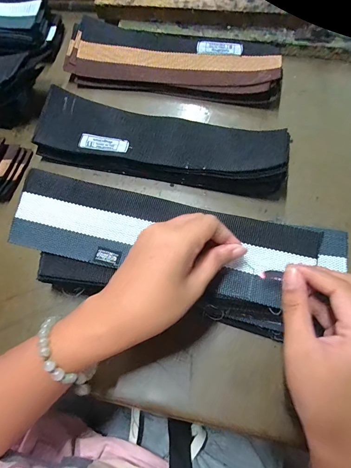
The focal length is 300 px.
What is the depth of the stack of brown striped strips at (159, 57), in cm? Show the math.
Endpoints: (67, 50), (282, 75)
Real size ≈ 30.4 cm
Size in the image = √((282 - 67)² + (75 - 50)²) = 216 px
Depth = focal length × real size / size in the image = 300 × 30.4 / 216 = 42.2 cm
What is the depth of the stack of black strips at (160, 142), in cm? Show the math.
Endpoints: (37, 122), (287, 169)
Real size ≈ 31.1 cm
Size in the image = √((287 - 37)² + (169 - 122)²) = 254 px
Depth = focal length × real size / size in the image = 300 × 31.1 / 254 = 36.7 cm
